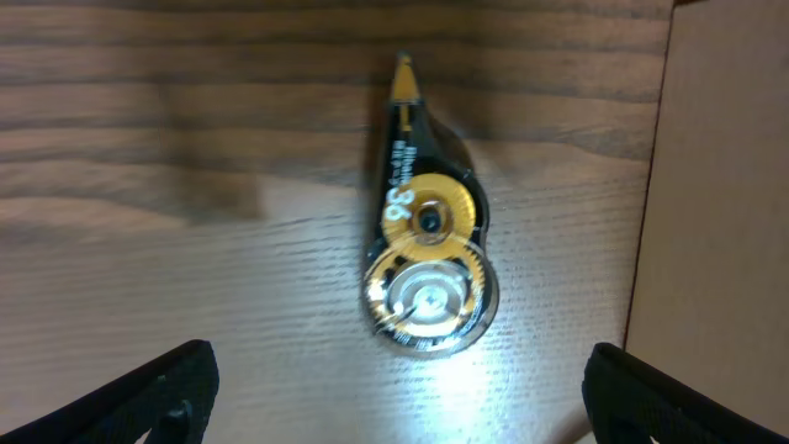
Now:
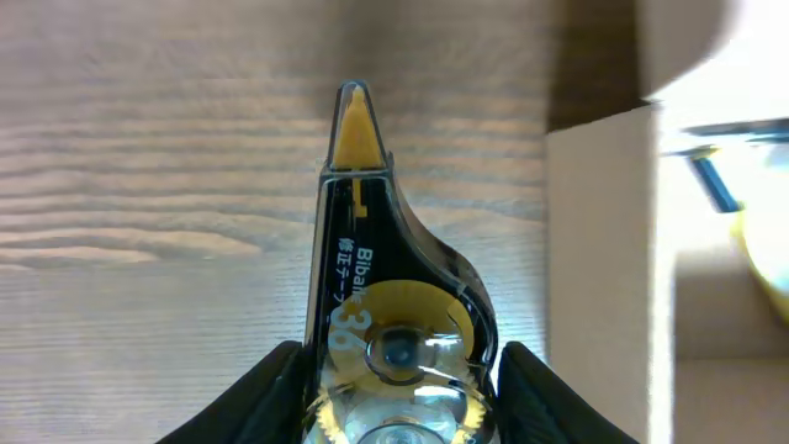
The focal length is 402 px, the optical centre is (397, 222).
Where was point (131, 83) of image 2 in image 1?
out of view
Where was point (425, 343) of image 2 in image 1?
moved
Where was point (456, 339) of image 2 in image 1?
moved
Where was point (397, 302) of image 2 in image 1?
moved
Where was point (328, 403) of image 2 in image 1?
moved
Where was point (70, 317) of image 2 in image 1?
out of view
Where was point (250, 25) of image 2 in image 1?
out of view
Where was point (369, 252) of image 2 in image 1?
moved
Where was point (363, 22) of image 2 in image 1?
out of view
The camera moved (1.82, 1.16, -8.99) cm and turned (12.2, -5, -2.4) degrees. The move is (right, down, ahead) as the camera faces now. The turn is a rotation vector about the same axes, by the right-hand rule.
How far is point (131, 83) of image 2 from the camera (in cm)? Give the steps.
In image 1: out of view, so can't triangulate
Depth ~ 21.5 cm
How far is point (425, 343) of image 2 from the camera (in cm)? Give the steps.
In image 1: it moved, so can't triangulate
Depth ~ 8.3 cm
